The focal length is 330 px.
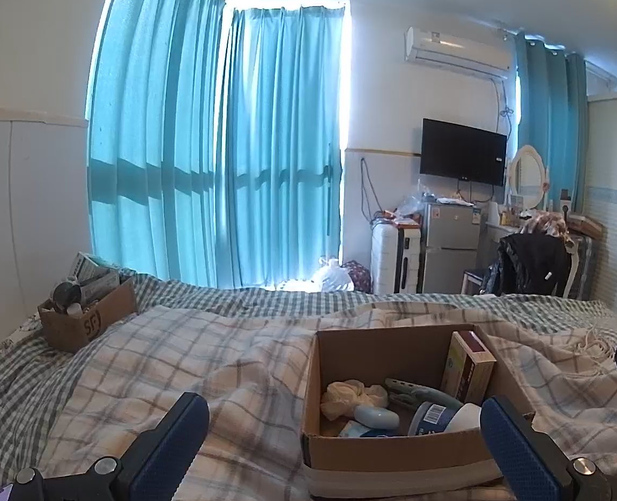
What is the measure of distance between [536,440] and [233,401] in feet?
1.119

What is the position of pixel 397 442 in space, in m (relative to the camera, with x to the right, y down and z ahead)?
(0.069, 0.152, 0.224)

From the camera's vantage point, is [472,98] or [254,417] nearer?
[254,417]

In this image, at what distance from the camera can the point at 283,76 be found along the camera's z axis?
7.647 feet

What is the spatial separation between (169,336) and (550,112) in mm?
3199

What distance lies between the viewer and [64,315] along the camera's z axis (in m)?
0.512

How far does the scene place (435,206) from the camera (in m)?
2.060

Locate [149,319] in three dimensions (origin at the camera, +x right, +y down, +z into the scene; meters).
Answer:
(-0.297, 0.117, 0.554)

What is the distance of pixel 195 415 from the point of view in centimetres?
9.2

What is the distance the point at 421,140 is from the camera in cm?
230.8

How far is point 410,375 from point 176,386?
31.9 centimetres

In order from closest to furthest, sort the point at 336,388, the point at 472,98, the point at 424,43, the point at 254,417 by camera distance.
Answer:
the point at 254,417, the point at 336,388, the point at 424,43, the point at 472,98

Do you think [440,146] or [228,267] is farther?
[228,267]

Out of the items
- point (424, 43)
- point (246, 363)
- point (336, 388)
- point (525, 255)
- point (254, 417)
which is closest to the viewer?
point (254, 417)

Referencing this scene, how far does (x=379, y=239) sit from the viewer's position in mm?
2154

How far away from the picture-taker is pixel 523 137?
222.3 cm

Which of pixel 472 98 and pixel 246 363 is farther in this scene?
pixel 472 98

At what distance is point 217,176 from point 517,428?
2495mm

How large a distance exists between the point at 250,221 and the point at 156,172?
118.5cm

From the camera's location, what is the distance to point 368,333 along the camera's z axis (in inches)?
15.80

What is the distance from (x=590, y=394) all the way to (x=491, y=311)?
1.088ft

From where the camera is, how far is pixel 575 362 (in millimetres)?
390

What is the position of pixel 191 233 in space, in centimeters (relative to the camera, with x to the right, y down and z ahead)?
(-69.2, -11.4, 187.7)
